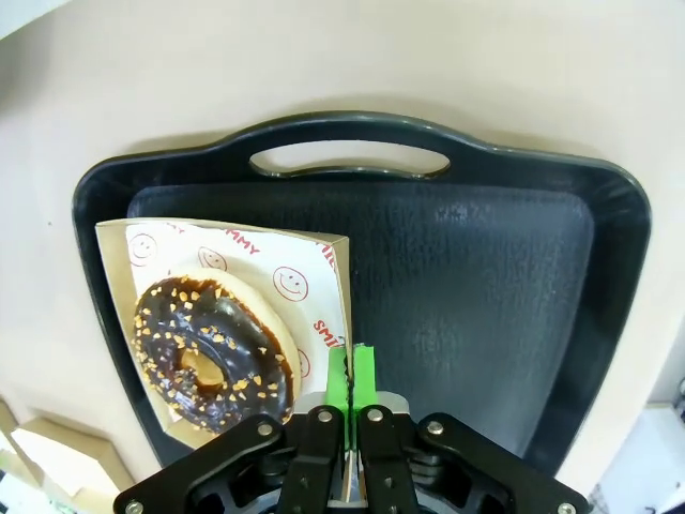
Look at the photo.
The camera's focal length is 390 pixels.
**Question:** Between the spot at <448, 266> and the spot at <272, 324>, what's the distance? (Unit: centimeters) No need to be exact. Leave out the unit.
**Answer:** 9

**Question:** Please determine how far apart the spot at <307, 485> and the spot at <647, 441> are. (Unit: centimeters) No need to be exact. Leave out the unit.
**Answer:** 191

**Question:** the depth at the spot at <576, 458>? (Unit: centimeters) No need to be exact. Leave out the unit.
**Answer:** 25

